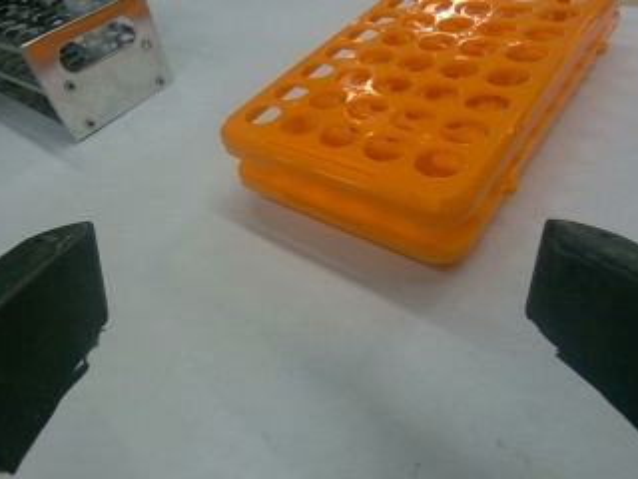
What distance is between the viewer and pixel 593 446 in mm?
140

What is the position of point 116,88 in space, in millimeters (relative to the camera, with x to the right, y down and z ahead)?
(-157, -117, 324)

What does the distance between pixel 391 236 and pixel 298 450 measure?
9.0 cm

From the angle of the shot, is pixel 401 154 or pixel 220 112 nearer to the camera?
pixel 401 154

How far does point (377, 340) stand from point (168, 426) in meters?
0.086

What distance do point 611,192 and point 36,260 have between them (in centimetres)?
23.4

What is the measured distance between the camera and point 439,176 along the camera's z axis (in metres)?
0.172

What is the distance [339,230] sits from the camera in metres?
0.217

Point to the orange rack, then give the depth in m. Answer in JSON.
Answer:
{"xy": [421, 110], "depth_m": 0.193}

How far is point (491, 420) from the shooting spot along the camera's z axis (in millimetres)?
148

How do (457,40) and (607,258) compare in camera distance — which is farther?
(457,40)

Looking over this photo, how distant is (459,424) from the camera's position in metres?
0.148

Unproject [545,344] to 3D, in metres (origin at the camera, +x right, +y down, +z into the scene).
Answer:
(0.082, 0.038, 0.164)

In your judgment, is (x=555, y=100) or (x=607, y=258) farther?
(x=555, y=100)

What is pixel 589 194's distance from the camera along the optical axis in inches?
8.39

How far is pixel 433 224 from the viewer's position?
16.4cm

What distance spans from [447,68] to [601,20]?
0.299 feet

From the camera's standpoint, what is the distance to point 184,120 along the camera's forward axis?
1.035ft
